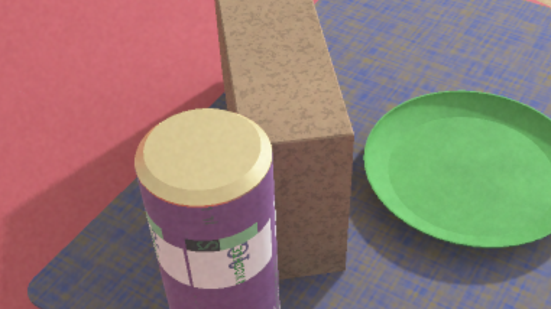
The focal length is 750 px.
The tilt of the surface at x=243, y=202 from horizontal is 89 degrees.
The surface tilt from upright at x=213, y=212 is 1 degree.
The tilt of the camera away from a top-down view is 46 degrees.
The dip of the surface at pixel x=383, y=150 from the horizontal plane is 22 degrees.
